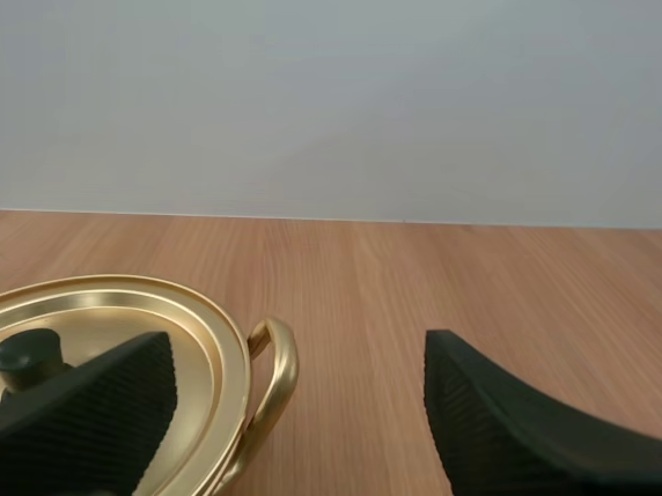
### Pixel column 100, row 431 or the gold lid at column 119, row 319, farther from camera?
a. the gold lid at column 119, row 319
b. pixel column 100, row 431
a

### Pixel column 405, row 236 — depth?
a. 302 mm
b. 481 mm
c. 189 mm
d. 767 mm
b

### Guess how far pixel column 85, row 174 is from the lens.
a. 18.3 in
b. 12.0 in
a

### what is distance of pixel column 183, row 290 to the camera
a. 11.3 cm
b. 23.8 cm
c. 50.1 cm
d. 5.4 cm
b

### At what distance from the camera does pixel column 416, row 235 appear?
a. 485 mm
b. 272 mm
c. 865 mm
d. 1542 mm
a

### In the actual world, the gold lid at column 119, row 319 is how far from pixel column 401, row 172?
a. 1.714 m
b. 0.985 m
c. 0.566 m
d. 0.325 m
d

